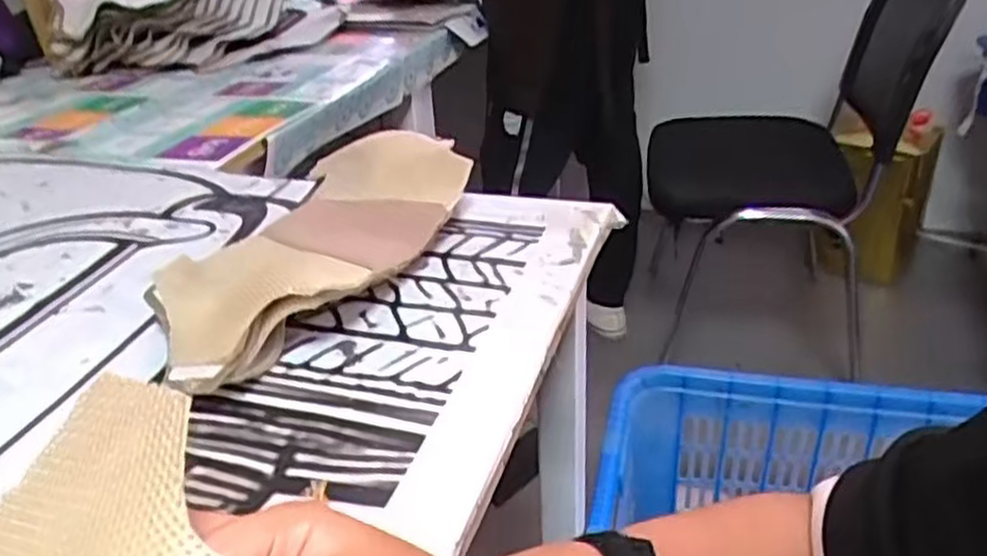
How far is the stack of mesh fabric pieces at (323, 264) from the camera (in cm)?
55.1
